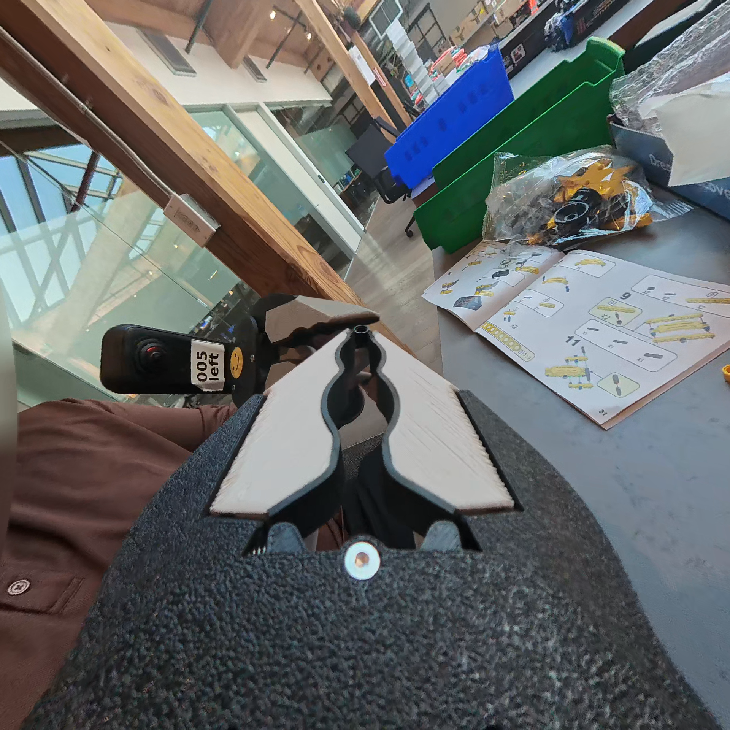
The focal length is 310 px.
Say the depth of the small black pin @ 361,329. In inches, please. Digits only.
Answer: 5.6
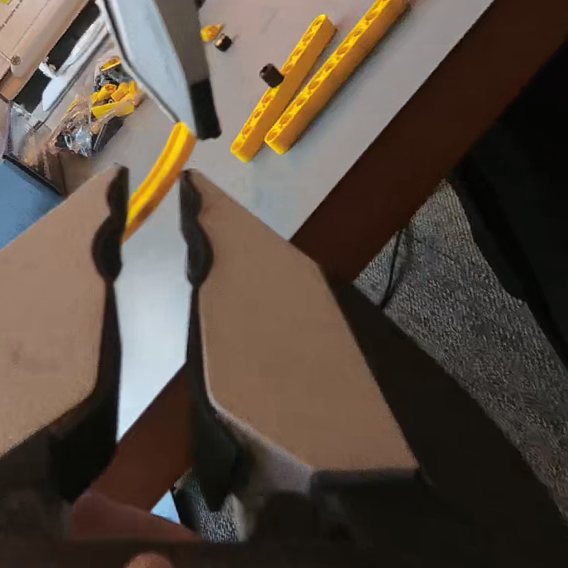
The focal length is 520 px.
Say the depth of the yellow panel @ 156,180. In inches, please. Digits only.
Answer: 5.5
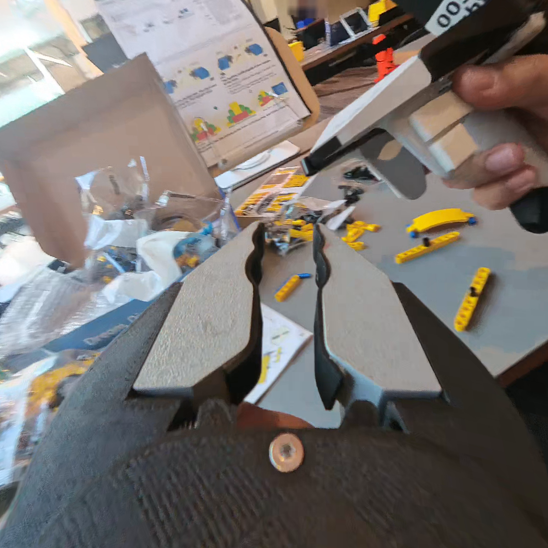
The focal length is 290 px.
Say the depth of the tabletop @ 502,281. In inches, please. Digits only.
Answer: 9.8
